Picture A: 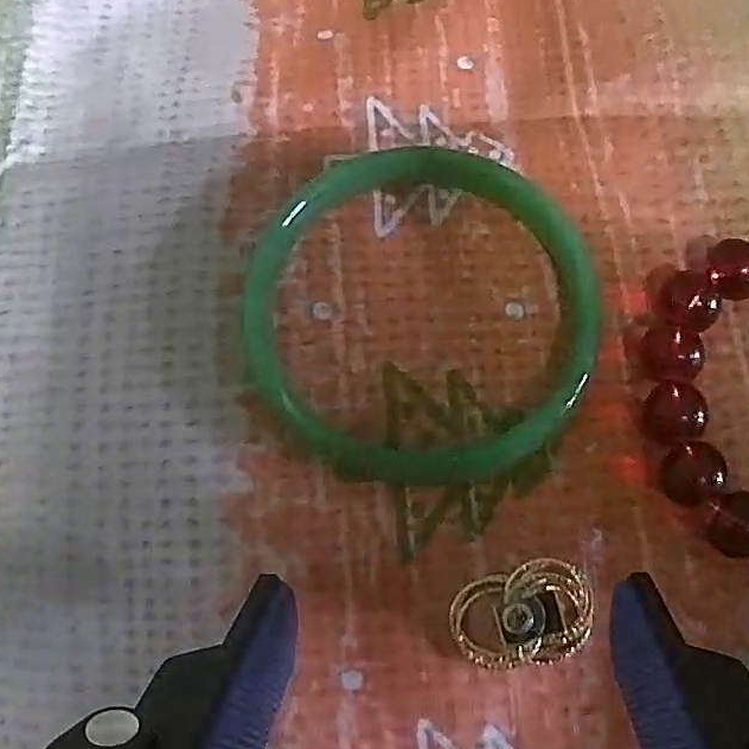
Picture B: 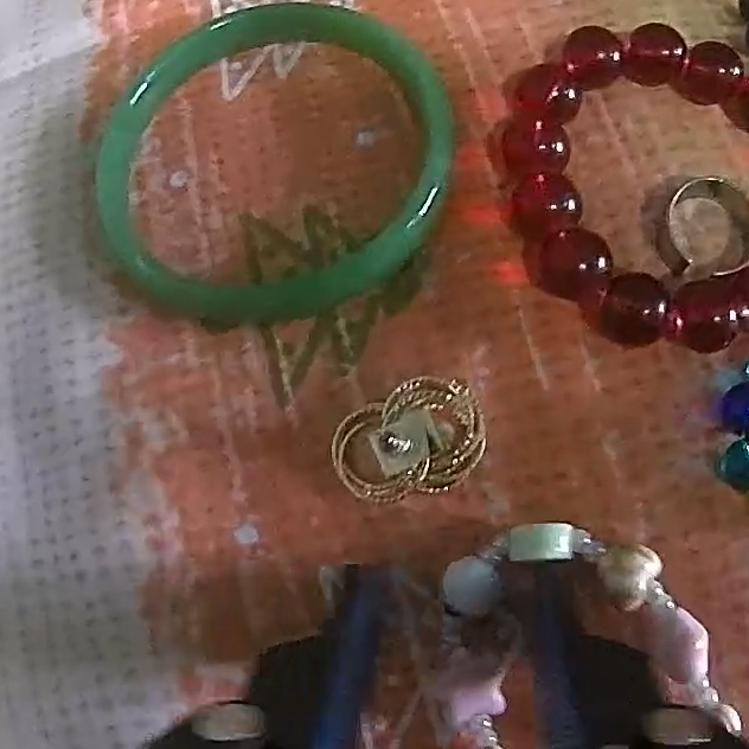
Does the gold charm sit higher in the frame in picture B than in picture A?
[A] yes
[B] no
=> A
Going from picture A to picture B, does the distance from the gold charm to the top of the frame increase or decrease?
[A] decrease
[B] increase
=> A
